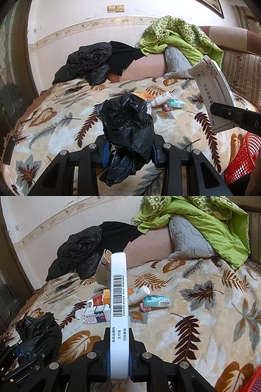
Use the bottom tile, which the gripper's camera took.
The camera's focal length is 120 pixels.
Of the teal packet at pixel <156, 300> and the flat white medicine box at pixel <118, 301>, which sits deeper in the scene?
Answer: the teal packet
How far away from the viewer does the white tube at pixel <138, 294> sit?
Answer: 33.5 centimeters
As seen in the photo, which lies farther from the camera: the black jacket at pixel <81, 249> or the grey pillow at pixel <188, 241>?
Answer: the black jacket
